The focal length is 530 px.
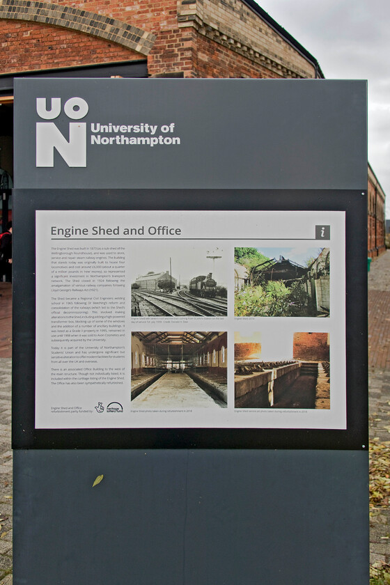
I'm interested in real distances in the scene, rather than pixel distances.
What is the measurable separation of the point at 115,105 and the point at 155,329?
1010 millimetres

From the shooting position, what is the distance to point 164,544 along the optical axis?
2346 mm

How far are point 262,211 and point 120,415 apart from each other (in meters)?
1.10

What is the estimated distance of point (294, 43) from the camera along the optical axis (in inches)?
560

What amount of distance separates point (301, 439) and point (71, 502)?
1065 mm

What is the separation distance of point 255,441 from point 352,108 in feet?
5.04

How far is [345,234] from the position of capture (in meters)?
2.34

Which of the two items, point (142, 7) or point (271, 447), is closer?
point (271, 447)

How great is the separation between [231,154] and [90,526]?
1778mm

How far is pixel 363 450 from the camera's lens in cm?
235

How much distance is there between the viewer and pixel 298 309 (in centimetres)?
233

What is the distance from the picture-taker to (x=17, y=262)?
2.34m

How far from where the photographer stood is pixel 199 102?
234 centimetres

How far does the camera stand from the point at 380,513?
4.00 meters

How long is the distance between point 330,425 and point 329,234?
853 mm

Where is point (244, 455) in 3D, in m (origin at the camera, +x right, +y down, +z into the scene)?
(0.22, 0.72, 2.34)

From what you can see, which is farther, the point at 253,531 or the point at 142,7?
the point at 142,7

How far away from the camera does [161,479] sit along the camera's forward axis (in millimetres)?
2355

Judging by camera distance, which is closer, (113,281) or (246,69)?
(113,281)

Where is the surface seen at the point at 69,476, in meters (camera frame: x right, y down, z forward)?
(-0.56, 0.82, 2.36)

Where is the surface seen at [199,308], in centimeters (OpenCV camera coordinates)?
(2, 7, 229)
